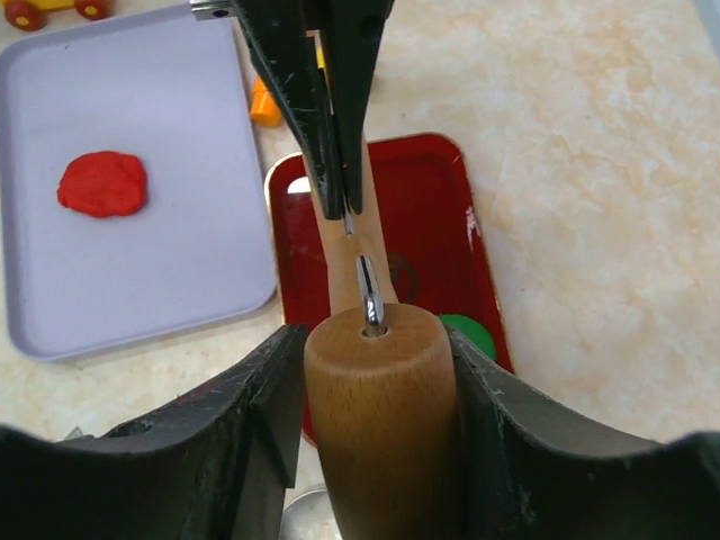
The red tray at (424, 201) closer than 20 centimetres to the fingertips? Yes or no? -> No
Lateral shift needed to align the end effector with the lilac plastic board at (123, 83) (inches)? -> Left 9.2 inches
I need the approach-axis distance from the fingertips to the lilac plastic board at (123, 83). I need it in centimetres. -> 34.4 centimetres
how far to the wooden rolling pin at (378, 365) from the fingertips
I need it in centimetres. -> 4.8 centimetres
